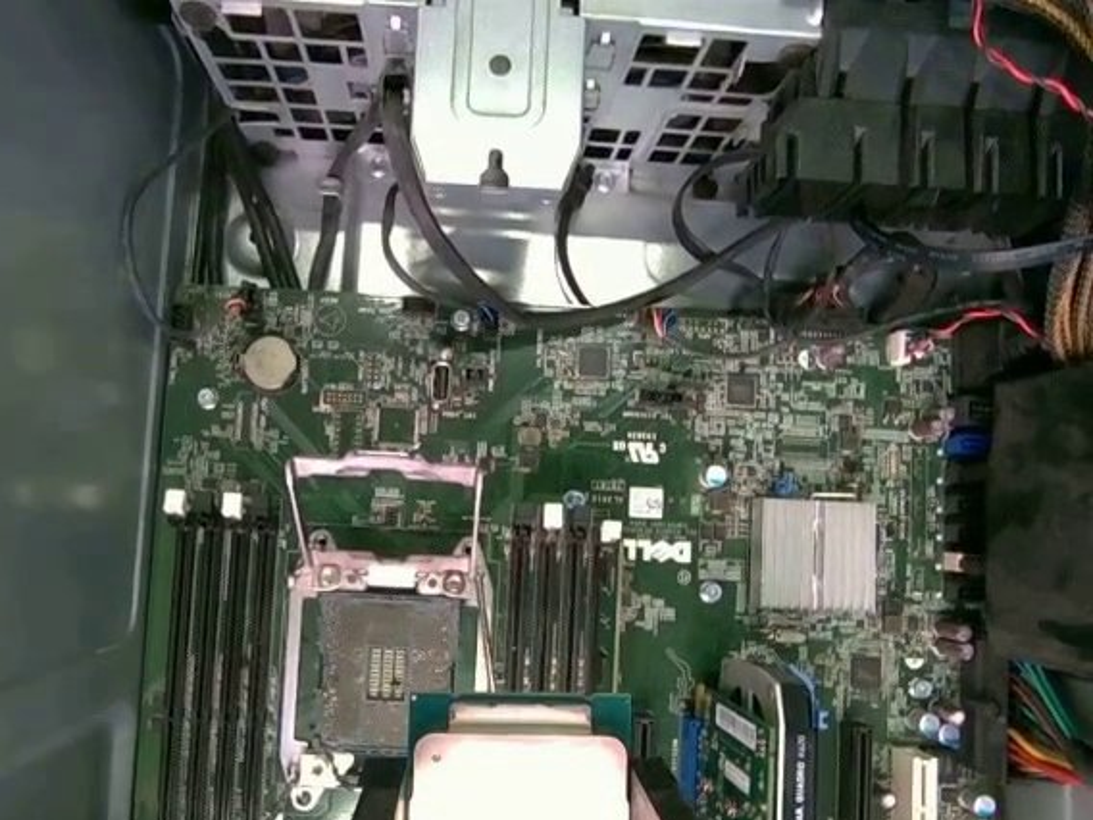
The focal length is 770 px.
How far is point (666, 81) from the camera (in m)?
0.25
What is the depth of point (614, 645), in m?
0.29
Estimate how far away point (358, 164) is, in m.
0.31
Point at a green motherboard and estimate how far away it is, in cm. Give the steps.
Position in the image: (659, 472)
Edge pixels: (150, 574), (937, 590)
Span in pixels = √((937 - 150)² + (590 - 574)²) = 787 px
Physical span ≈ 29.9 cm
Depth = focal length · physical span / span in pixels = 770 · 29.9 / 787 = 29.3 cm
